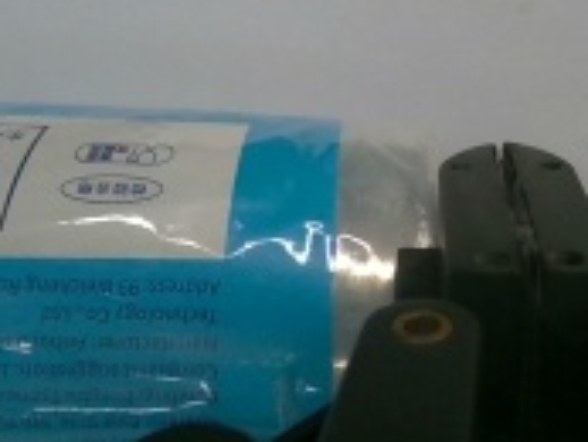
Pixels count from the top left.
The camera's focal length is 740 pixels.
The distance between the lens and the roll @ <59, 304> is 113mm.
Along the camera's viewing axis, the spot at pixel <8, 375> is 115mm out.
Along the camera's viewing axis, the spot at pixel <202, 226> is 103mm out.
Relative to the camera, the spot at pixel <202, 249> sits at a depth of 111mm.
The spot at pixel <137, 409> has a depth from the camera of 96mm.
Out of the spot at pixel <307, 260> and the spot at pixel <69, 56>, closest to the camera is the spot at pixel <307, 260>.
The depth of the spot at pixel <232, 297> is 104mm.
